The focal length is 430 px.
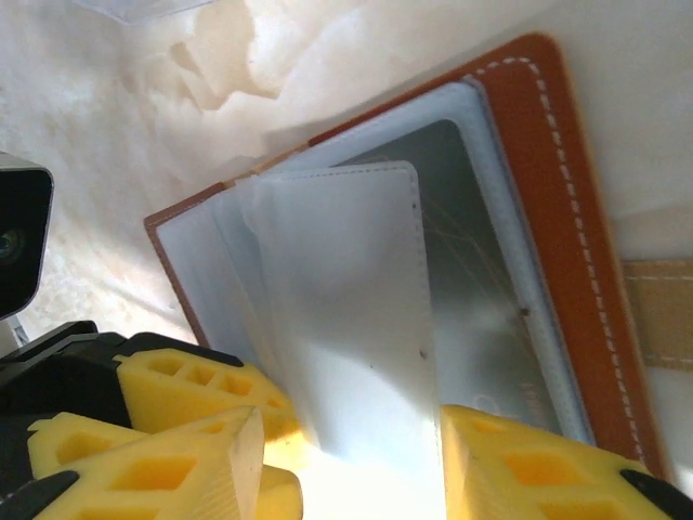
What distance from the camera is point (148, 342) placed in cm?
14.5

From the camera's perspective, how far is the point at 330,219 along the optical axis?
100 mm

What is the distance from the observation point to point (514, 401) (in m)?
0.095

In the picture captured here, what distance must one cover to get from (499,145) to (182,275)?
0.126 meters

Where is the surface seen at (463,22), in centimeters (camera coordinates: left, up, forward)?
(-2.1, 4.3, 7.5)

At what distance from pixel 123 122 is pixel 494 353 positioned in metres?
0.157

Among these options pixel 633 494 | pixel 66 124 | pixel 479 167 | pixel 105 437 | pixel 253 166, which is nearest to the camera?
pixel 633 494

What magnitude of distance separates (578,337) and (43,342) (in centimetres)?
16.3

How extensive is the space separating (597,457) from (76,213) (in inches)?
10.52

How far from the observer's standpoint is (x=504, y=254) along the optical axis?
82 mm

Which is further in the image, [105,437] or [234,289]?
[234,289]

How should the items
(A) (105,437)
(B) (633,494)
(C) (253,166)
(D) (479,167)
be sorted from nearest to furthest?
(B) (633,494), (D) (479,167), (A) (105,437), (C) (253,166)

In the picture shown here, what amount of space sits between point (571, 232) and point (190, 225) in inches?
4.58

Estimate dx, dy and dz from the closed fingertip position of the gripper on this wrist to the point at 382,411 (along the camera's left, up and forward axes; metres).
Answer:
(-0.009, -0.003, 0.018)

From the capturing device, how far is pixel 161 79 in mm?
138

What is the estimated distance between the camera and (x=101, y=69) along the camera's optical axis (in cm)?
15.9

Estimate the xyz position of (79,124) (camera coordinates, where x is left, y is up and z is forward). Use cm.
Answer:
(12.0, 6.3, 19.0)

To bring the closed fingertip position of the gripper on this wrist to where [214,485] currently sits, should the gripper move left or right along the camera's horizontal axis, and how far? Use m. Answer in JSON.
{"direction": "left", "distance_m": 0.020}

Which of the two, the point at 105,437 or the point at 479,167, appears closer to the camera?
the point at 479,167

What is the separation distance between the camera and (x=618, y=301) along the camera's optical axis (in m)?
0.077

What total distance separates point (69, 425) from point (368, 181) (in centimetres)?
9.3

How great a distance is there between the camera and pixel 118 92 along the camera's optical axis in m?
0.158

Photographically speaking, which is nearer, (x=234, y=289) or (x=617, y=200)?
(x=617, y=200)

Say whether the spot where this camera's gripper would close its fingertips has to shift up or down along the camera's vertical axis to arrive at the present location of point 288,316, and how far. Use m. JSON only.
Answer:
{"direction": "up", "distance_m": 0.021}

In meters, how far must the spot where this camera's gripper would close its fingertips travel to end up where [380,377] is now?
0.018

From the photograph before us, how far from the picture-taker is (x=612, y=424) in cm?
8.6

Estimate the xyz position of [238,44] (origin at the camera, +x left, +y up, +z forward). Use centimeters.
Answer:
(2.8, 5.8, 11.1)
